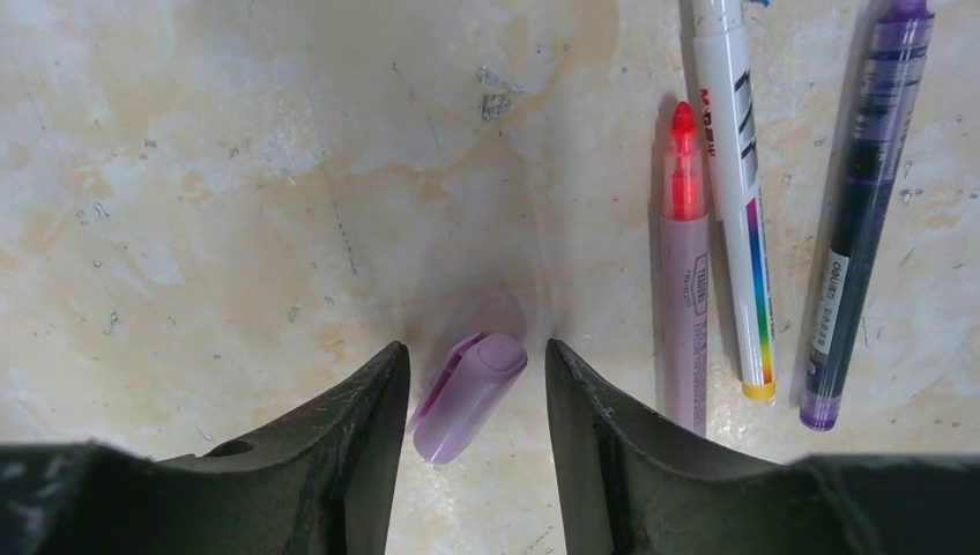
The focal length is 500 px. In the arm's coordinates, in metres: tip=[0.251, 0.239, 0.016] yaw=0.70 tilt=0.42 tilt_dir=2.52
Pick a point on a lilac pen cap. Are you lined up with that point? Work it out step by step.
Lilac pen cap: pixel (484, 364)
Spot straight below the gripper: (477, 349)
Offset right in the picture ≈ 0.004 m
Offset up in the picture ≈ 0.006 m, ignoring height (the point only appears below the landing spot because of the viewpoint)
Picture right, in the arm's axes = (cos(yaw), sin(yaw)) = (cos(0.70), sin(0.70)) = (0.765, 0.644)
Picture up, in the arm's axes = (-sin(yaw), cos(yaw)) = (-0.644, 0.765)
Move = offset right · picture right + offset up · picture up = 0.004 · (0.765, 0.644) + 0.006 · (-0.644, 0.765) = (-0.001, 0.007) m
Target = tip + move = (0.251, 0.239) + (-0.001, 0.007) = (0.250, 0.246) m
Length of the move = √((-0.001)² + 0.007²) = 0.007 m
Lined up (within 0.02 m)? 0.007 < 0.02, so yes
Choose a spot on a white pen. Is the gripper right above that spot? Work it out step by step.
White pen: pixel (719, 31)
Spot straight below the gripper: (477, 349)
Offset right in the picture ≈ 0.050 m
Offset up in the picture ≈ 0.086 m
Picture right, in the arm's axes = (cos(yaw), sin(yaw)) = (cos(0.70), sin(0.70)) = (0.765, 0.644)
Picture up, in the arm's axes = (-sin(yaw), cos(yaw)) = (-0.644, 0.765)
Move = offset right · picture right + offset up · picture up = 0.050 · (0.765, 0.644) + 0.086 · (-0.644, 0.765) = (-0.017, 0.098) m
Target = tip + move = (0.251, 0.239) + (-0.017, 0.098) = (0.234, 0.337) m
Length of the move = √((-0.017)² + 0.098²) = 0.099 m
Lined up (within 0.02 m)? 0.099 ≥ 0.02, so no
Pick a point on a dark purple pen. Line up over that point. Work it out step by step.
Dark purple pen: pixel (903, 28)
Spot straight below the gripper: (477, 349)
Offset right in the picture ≈ 0.086 m
Offset up in the picture ≈ 0.087 m
Picture right, in the arm's axes = (cos(yaw), sin(yaw)) = (cos(0.70), sin(0.70)) = (0.765, 0.644)
Picture up, in the arm's axes = (-sin(yaw), cos(yaw)) = (-0.644, 0.765)
Move = offset right · picture right + offset up · picture up = 0.086 · (0.765, 0.644) + 0.087 · (-0.644, 0.765) = (0.010, 0.122) m
Target = tip + move = (0.251, 0.239) + (0.010, 0.122) = (0.261, 0.361) m
Length of the move = √(0.010² + 0.122²) = 0.122 m
Lined up already (within 0.02 m)? 0.122 ≥ 0.02, so no
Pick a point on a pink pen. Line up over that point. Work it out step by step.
Pink pen: pixel (685, 213)
Spot straight below the gripper: (477, 349)
Offset right in the picture ≈ 0.051 m
Offset up in the picture ≈ 0.048 m
Picture right, in the arm's axes = (cos(yaw), sin(yaw)) = (cos(0.70), sin(0.70)) = (0.765, 0.644)
Picture up, in the arm's axes = (-sin(yaw), cos(yaw)) = (-0.644, 0.765)
Move = offset right · picture right + offset up · picture up = 0.051 · (0.765, 0.644) + 0.048 · (-0.644, 0.765) = (0.008, 0.070) m
Target = tip + move = (0.251, 0.239) + (0.008, 0.070) = (0.259, 0.309) m
Length of the move = √(0.008² + 0.070²) = 0.070 m
Lined up already (within 0.02 m)? 0.070 ≥ 0.02, so no
